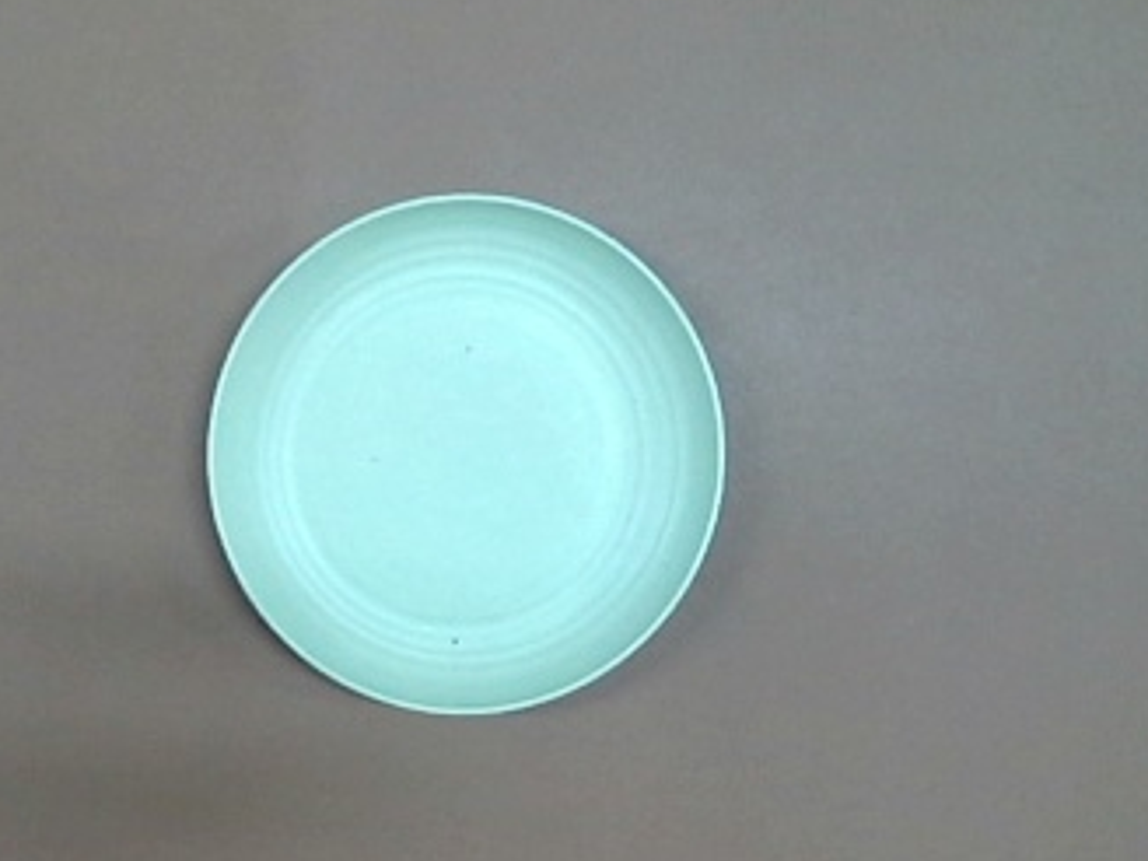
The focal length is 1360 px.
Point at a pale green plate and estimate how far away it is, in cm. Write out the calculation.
Position in the image: (467, 404)
Edges: (465, 197), (465, 712)
Apparent span = 712 − 197 = 515 px
Actual span ≈ 22.6 cm
Depth = focal length × actual span / apparent span = 1360 × 22.6 / 515 = 59.7 cm
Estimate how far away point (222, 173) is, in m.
0.595
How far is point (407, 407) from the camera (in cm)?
60.7
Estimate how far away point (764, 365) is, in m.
0.607
